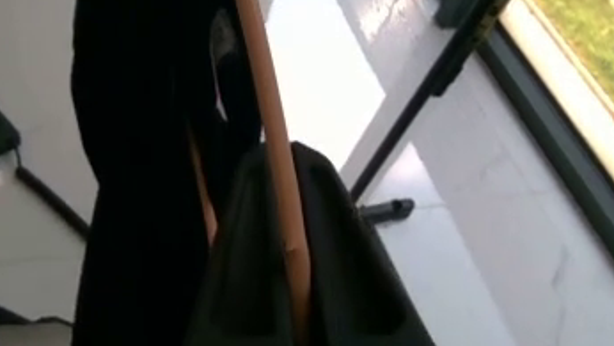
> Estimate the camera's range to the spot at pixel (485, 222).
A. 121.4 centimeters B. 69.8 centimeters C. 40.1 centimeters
A
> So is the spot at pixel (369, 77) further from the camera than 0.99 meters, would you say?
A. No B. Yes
B
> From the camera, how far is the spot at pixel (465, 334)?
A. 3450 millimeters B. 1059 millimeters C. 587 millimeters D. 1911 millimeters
B
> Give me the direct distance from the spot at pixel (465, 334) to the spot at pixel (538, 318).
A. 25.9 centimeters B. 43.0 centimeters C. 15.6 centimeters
C
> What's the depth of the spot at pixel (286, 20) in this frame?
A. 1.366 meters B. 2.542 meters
A
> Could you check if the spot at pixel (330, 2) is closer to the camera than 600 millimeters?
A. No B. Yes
A
